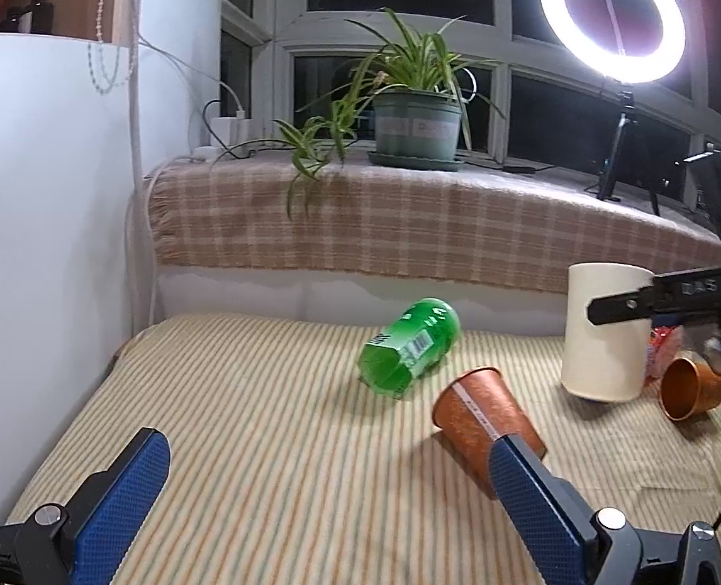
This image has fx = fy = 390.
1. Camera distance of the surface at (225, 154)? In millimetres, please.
618 mm.
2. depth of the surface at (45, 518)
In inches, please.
2.0 in.
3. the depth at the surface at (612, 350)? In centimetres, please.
24.3 cm.
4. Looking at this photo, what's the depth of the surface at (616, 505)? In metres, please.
0.236 m.
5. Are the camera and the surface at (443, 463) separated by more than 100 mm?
Yep.
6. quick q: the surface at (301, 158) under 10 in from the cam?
Nope.
